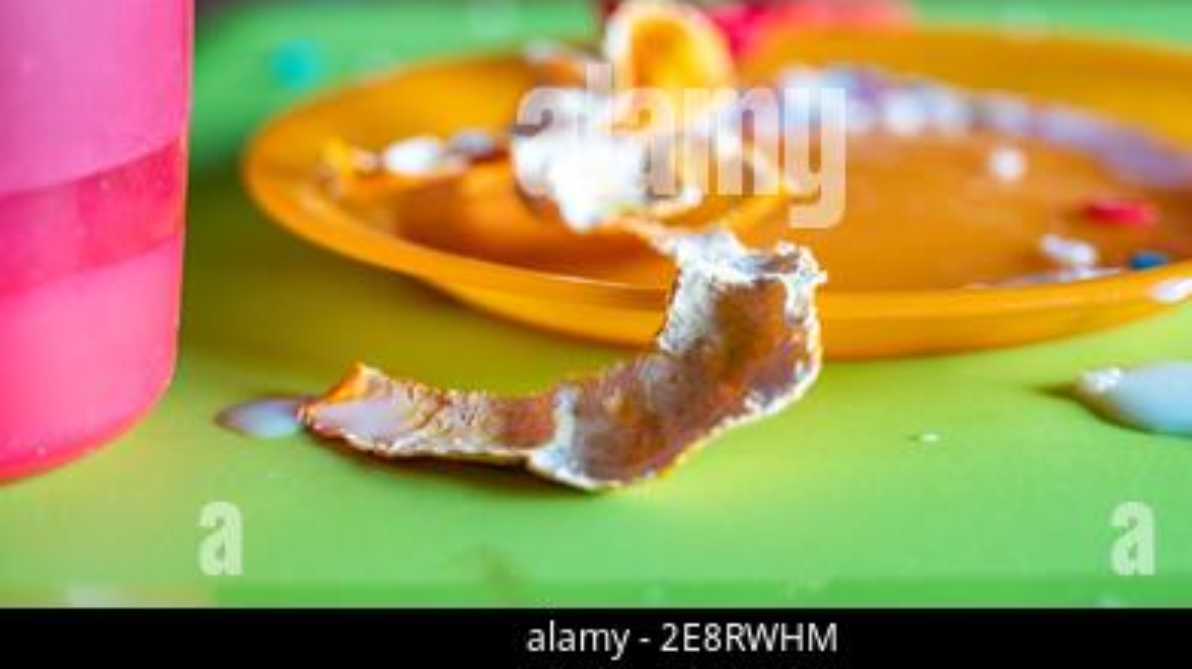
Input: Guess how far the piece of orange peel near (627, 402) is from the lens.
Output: 15.4 inches.
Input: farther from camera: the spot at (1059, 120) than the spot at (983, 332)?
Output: Yes.
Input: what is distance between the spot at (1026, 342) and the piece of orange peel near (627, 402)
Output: 2.8 inches.
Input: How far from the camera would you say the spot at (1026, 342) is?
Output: 16.8 inches.
